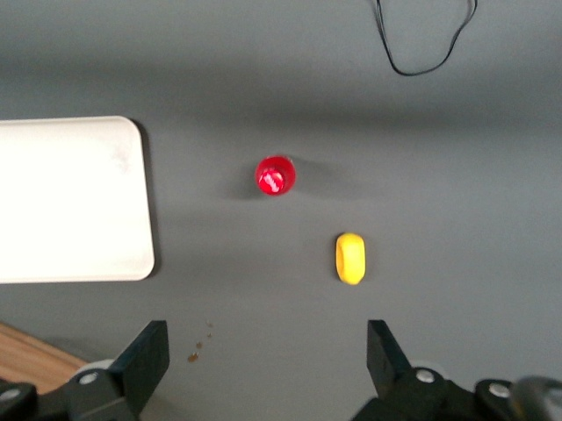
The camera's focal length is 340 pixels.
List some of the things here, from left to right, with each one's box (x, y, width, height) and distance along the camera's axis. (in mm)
white rectangular tray: [0, 117, 154, 166], 549 mm
red plastic cup: [255, 155, 41, 41], 354 mm
yellow oval block: [335, 232, 30, 53], 513 mm

